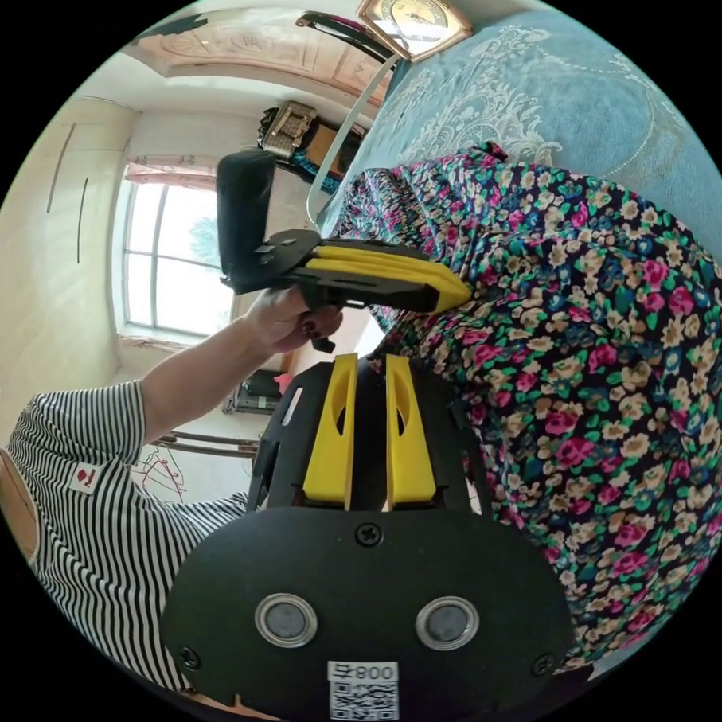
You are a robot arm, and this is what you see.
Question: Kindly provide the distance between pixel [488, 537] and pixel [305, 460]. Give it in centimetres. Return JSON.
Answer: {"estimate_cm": 5.8}

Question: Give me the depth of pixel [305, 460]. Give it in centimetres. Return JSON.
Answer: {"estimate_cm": 6.8}

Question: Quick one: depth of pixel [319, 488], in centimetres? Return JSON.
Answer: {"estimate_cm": 6.0}

